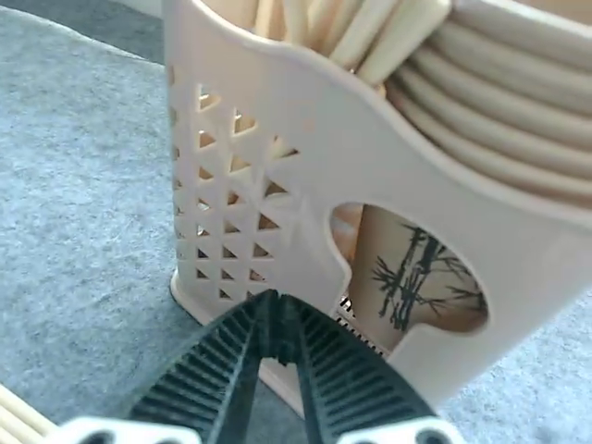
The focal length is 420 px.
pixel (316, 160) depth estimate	5 in
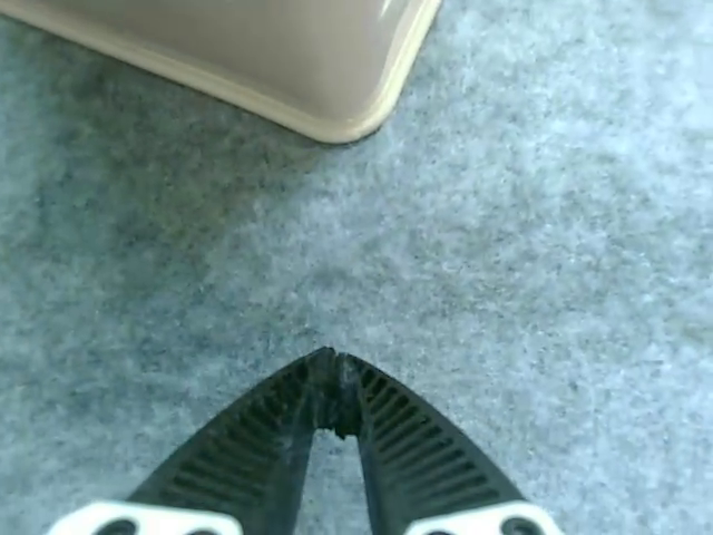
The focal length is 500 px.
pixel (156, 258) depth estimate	6 in
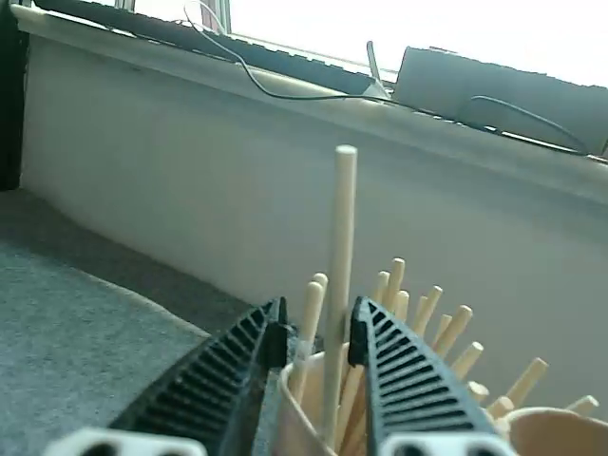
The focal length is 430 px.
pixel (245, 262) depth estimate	21 in
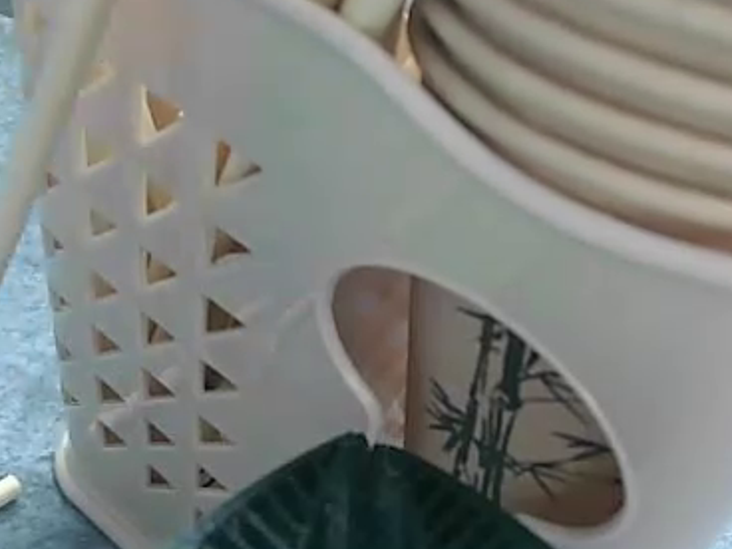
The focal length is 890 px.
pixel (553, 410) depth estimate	4 in
